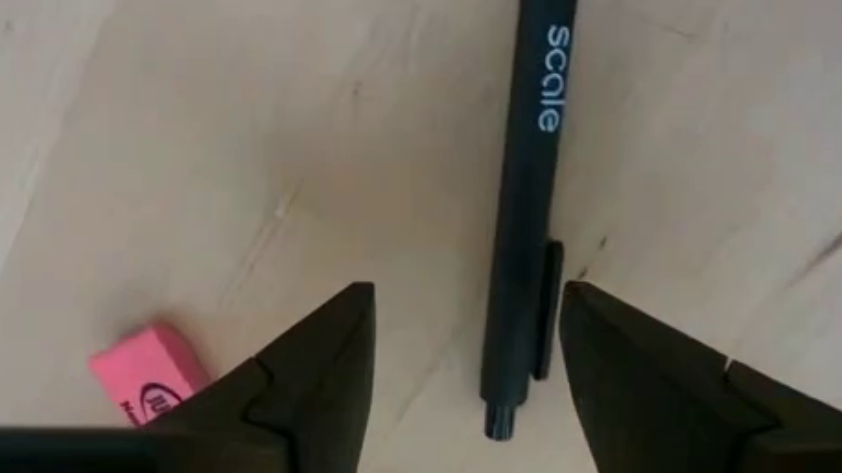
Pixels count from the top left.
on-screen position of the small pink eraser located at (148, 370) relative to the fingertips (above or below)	below
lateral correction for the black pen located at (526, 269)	right
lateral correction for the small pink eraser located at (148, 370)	left
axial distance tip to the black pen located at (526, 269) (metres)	0.010
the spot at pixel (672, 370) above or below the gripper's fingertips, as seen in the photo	below
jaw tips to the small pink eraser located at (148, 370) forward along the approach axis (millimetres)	15
